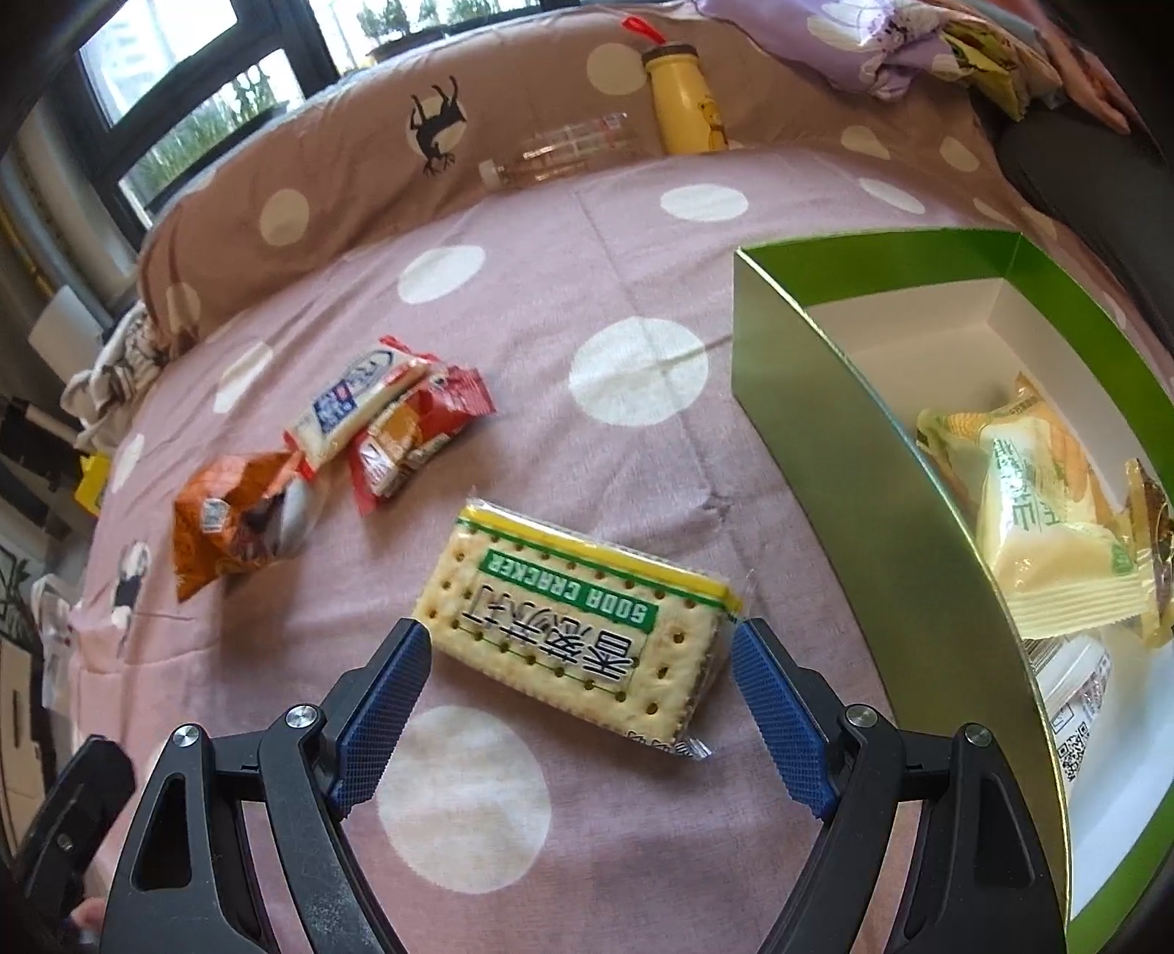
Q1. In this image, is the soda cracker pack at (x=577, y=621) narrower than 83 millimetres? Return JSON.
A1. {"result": true}

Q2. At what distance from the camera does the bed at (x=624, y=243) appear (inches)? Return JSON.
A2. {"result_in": 10.3}

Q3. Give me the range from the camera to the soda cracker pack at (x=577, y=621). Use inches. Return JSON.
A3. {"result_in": 5.4}

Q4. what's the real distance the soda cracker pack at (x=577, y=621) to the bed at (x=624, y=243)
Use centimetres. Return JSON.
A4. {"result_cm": 24.4}

